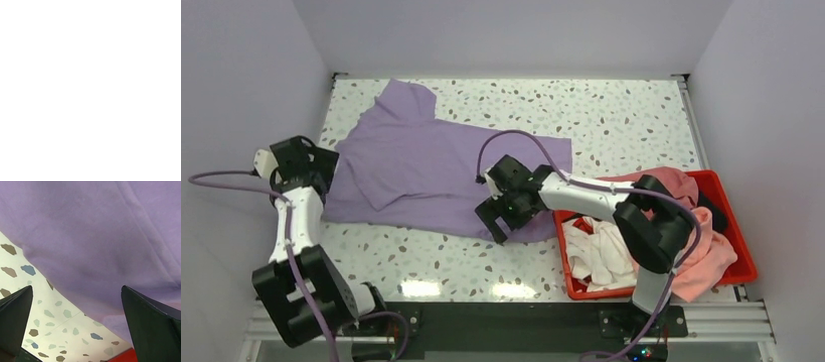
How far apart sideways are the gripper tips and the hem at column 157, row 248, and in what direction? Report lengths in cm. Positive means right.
7.8
